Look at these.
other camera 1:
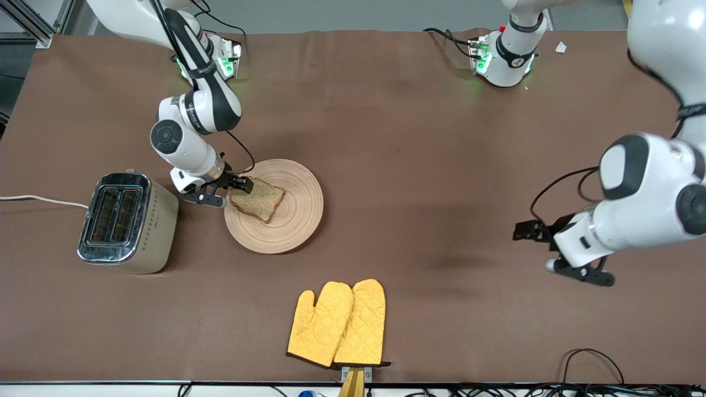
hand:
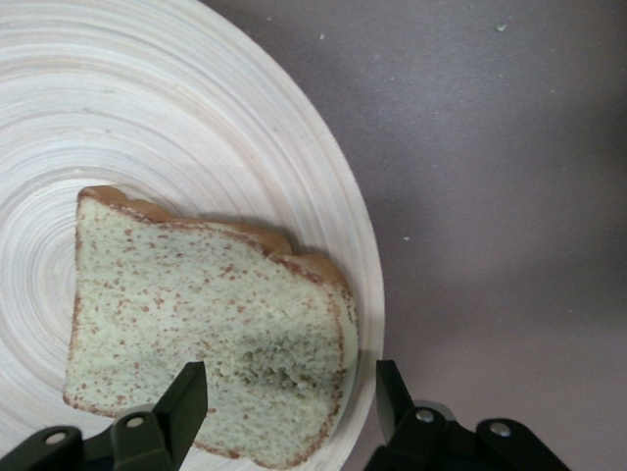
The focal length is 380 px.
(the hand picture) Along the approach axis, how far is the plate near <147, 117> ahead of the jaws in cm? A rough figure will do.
~2 cm
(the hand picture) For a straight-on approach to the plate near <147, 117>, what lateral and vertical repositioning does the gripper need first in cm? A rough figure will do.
7 cm left, 11 cm up
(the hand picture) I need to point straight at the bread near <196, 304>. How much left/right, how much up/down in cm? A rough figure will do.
4 cm left, 3 cm up
